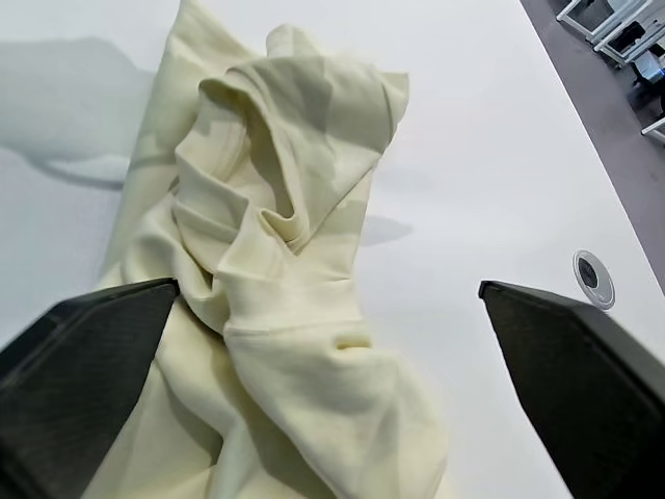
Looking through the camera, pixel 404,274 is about 21 centimeters away.
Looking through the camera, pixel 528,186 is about 32 centimeters away.
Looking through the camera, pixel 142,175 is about 15 centimeters away.
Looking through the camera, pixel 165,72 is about 18 centimeters away.
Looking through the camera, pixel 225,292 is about 11 centimeters away.
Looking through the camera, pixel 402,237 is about 22 centimeters away.
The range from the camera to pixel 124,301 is 8 centimeters.
